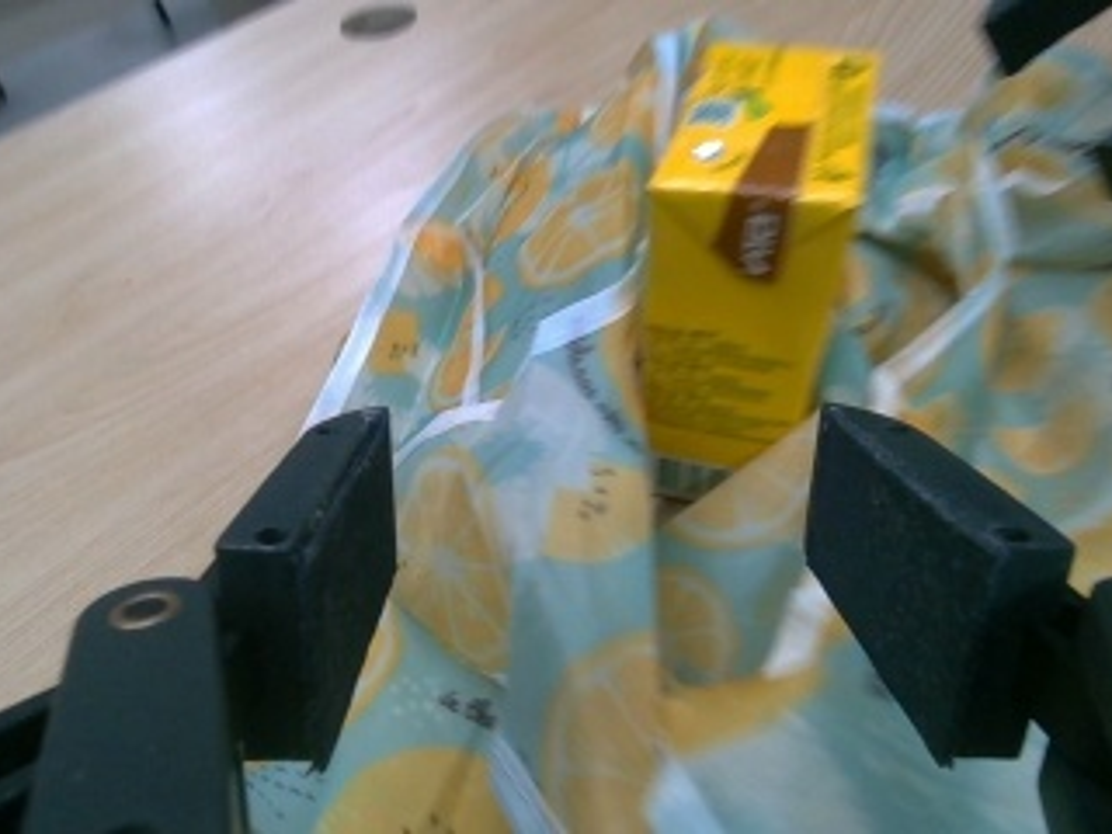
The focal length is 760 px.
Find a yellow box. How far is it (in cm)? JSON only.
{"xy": [762, 168], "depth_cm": 14.7}
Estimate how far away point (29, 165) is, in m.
0.40
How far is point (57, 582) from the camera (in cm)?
23.1
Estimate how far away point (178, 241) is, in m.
0.34
